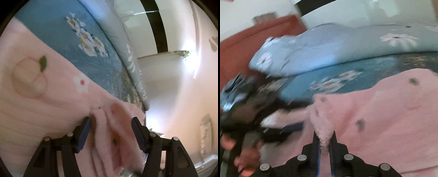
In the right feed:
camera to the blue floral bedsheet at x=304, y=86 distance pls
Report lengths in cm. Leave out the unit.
55.4

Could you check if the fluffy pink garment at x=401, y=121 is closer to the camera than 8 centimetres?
No

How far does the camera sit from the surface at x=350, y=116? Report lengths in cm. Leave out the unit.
19.2

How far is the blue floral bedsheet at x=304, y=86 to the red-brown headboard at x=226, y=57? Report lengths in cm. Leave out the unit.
83.5

